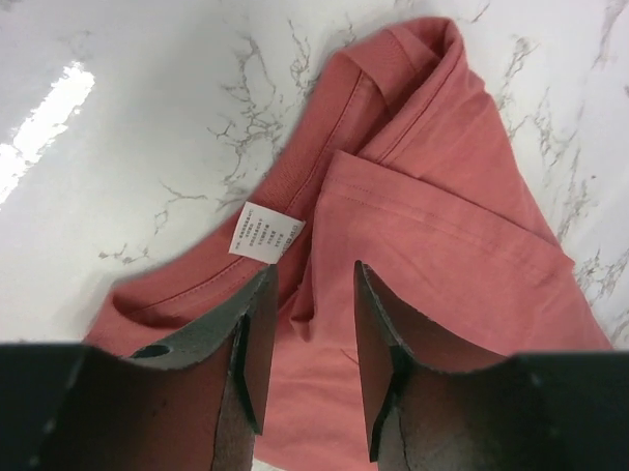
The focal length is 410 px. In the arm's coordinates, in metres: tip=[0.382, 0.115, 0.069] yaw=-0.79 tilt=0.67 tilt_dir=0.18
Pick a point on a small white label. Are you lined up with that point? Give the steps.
Small white label: at (265, 230)
Going straight down, the gripper lands at: (267, 228)
Gap right in the image ≈ -0.001 m
Gap up in the image ≈ -0.001 m
Image right, in the arm's axes = (cos(yaw), sin(yaw)) = (cos(-0.79), sin(-0.79)) = (0.704, -0.710)
Image up, in the arm's axes = (-sin(yaw), cos(yaw)) = (0.710, 0.704)
Move = gap right · image right + gap up · image up = -0.001 · (0.704, -0.710) + (-0.001) · (0.710, 0.704) = (-0.001, 0.000) m
Target = tip + move = (0.382, 0.115) + (-0.001, 0.000) = (0.381, 0.115) m
Length of the move = √((-0.001)² + 0.000²) = 0.001 m
Lined up (within 0.02 m)? 0.001 < 0.02, so yes
